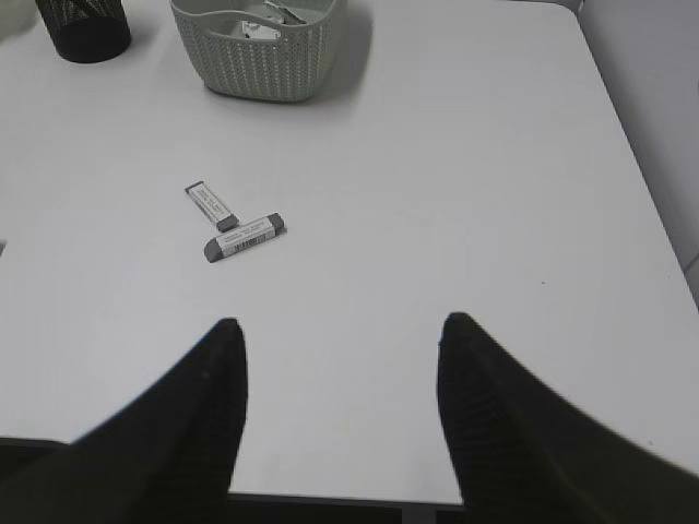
**Question:** If the gripper moved sideways into the eraser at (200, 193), which side of the gripper, left or right, would trail behind the contact, as the camera sees it?
**Answer:** right

**Question:** If the robot was trying to centre the eraser, did its aim overshoot to the left?
**Answer:** no

